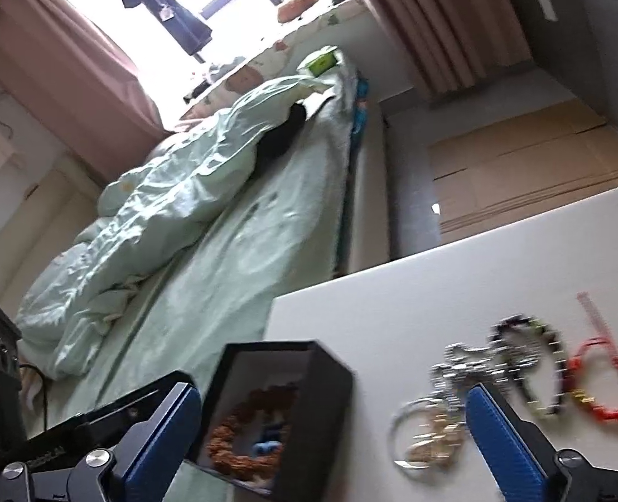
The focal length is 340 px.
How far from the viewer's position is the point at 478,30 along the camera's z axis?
1.139 meters

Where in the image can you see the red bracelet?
(612,401)

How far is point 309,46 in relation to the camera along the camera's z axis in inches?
57.43

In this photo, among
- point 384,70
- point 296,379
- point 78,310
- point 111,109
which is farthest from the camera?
point 111,109

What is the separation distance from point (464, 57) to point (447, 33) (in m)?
0.141

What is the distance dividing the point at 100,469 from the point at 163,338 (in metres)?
0.504

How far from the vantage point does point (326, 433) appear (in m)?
0.219

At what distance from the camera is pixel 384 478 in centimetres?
18.9

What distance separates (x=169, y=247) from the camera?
734mm

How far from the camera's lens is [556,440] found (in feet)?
0.452

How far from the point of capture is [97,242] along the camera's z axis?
114.4cm

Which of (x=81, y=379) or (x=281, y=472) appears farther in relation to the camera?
(x=81, y=379)

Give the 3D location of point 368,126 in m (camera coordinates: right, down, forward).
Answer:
(0.205, -0.444, 1.155)

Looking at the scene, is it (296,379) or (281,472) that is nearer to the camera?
(281,472)

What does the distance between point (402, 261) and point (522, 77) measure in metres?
1.493

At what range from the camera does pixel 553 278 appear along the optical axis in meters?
0.205

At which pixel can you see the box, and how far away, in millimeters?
(322, 410), 221 millimeters

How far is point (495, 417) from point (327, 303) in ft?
0.865

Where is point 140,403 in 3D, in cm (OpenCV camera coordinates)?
(-7.9, 6.7, 13.3)
